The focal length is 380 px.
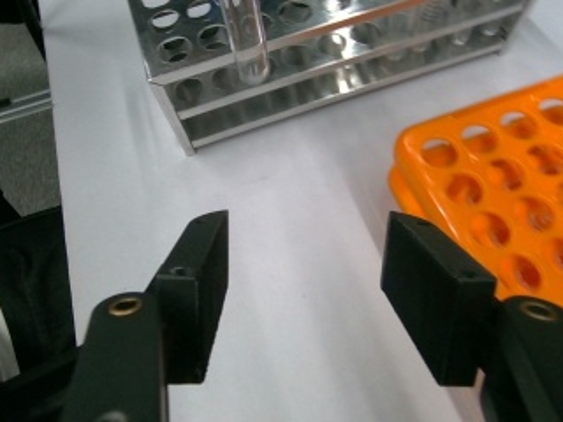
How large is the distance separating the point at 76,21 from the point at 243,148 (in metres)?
0.211

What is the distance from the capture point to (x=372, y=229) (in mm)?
231

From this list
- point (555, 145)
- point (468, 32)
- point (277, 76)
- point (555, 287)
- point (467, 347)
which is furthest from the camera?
point (468, 32)

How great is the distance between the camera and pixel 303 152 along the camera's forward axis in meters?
0.258

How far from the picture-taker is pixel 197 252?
81mm

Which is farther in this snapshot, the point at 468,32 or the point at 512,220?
the point at 468,32

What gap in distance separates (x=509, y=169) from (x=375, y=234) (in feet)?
0.251

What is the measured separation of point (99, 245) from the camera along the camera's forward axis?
0.238 metres

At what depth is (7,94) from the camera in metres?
1.201

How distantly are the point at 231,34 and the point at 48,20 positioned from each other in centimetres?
25.1

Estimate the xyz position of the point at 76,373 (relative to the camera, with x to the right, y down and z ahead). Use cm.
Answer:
(-2.8, 2.2, 5.1)

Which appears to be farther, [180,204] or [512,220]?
[180,204]

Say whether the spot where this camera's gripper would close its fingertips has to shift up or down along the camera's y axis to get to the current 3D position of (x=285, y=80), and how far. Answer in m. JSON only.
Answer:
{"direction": "up", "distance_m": 0.086}

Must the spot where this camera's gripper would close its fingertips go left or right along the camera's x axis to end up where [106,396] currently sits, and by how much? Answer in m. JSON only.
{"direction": "left", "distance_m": 0.028}

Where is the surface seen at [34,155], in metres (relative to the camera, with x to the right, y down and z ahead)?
(-0.721, -0.162, 1.085)

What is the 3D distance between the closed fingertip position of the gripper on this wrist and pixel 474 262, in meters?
0.049

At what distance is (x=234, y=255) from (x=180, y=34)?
12.9 centimetres

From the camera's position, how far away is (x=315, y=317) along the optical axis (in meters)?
0.211

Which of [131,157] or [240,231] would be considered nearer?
[240,231]

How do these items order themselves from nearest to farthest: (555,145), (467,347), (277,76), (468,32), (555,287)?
1. (467,347)
2. (555,287)
3. (555,145)
4. (277,76)
5. (468,32)

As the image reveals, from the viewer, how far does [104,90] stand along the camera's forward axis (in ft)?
0.965

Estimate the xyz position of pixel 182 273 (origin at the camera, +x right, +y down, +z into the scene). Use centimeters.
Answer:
(-1.9, 1.2, 7.3)

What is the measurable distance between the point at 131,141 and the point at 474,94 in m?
0.244

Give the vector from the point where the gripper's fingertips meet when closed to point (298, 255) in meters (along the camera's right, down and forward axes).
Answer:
(0.005, 0.020, 0.114)

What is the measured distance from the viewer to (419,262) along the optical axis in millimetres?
86

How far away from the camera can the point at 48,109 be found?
1.156 meters

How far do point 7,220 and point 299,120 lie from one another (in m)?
0.445
